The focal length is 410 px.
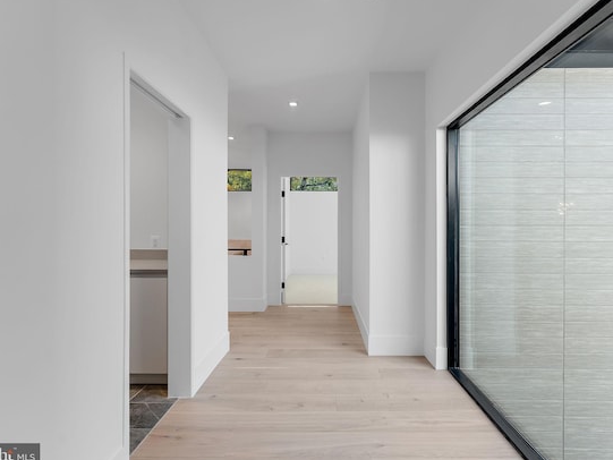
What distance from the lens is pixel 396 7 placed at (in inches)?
108

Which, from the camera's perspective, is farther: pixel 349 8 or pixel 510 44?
pixel 349 8

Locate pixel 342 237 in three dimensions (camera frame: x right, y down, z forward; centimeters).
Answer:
(59, 12, 651)

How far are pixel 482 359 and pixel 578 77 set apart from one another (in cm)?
202

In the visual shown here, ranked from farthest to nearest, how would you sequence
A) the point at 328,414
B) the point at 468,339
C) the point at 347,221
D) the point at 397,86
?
the point at 347,221 > the point at 397,86 > the point at 468,339 > the point at 328,414

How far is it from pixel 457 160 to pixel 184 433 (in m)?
2.98

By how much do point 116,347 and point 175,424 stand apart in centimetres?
98

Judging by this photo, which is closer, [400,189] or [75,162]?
[75,162]

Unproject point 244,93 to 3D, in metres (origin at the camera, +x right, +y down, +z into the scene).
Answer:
(-0.70, -1.56, 4.65)

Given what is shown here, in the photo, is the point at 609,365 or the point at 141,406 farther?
the point at 141,406

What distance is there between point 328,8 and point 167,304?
2464mm

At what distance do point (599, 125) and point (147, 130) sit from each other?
3519 millimetres

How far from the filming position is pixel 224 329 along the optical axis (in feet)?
13.4

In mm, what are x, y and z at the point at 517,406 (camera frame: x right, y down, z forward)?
(1268, 1058, 2387)

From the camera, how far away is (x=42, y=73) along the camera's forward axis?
4.71ft

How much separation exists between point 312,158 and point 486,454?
5080 mm

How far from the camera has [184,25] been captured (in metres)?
2.78

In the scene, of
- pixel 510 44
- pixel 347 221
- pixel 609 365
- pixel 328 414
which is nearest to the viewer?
pixel 609 365

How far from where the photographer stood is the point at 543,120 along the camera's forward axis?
210cm

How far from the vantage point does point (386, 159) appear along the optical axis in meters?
4.00

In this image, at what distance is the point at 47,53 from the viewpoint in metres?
1.46

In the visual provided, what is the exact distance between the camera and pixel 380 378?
340 centimetres

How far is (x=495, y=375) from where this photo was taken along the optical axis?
2697 millimetres
